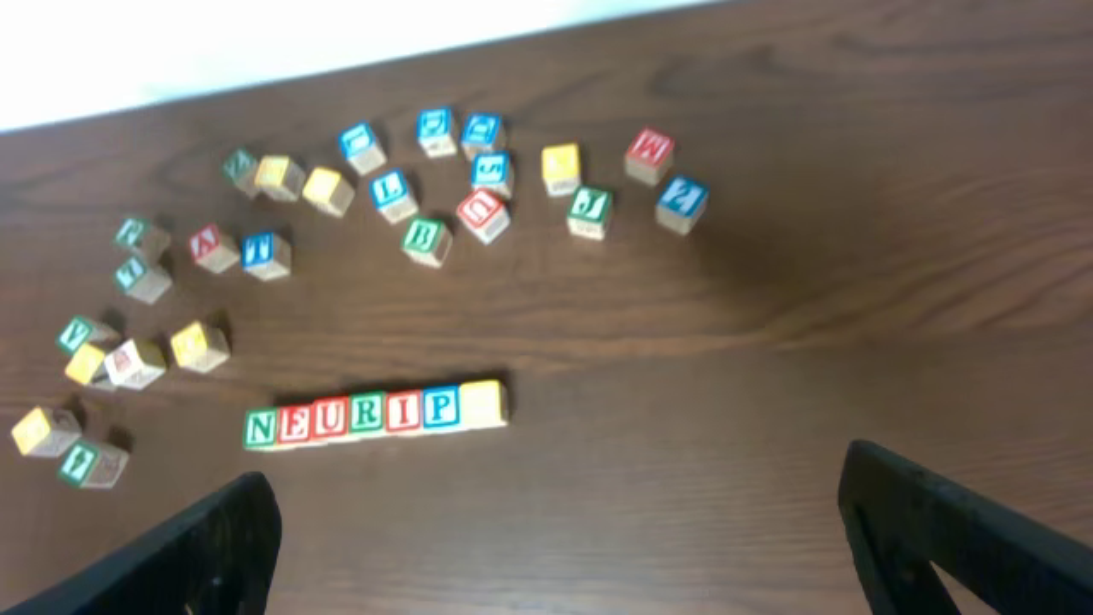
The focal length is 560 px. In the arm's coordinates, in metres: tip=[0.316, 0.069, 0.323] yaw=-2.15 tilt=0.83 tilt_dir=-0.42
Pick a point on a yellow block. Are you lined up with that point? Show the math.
Yellow block: at (559, 154)
Where the gripper would land if lowered vertically: (622, 528)
Gap right in the image ≈ -0.036 m
Gap up in the image ≈ 0.296 m
Image right, in the arm's axes = (cos(yaw), sin(yaw)) = (cos(-2.15), sin(-2.15)) = (-0.547, -0.837)
Image up, in the arm's axes = (-sin(yaw), cos(yaw)) = (0.837, -0.547)
Move = gap right · image right + gap up · image up = -0.036 · (-0.547, -0.837) + 0.296 · (0.837, -0.547) = (0.267, -0.132) m
Target = tip + move = (0.316, 0.069) + (0.267, -0.132) = (0.583, -0.063) m
Distance to move = √(0.267² + (-0.132)²) = 0.298 m
Lined up (within 0.02 m)? 0.298 ≥ 0.02, so no
